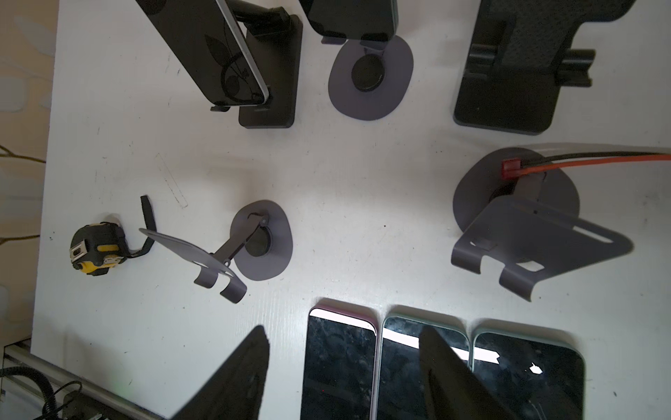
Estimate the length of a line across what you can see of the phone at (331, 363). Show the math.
Physical size ≈ 6.9 cm
Endpoints: (304, 362), (373, 367)
Size in pixels = √((373 − 304)² + (367 − 362)²) = 69 px
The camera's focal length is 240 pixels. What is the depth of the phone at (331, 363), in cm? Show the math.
Depth = focal length × physical size ÷ size in pixels = 240 × 6.9 ÷ 69 = 24.0 cm
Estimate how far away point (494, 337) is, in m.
0.185
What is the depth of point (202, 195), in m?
0.298
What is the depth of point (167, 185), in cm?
31.8
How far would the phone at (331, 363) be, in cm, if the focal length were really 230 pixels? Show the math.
Depth = focal length × physical size ÷ size in pixels = 230 × 6.9 ÷ 69 = 23.0 cm
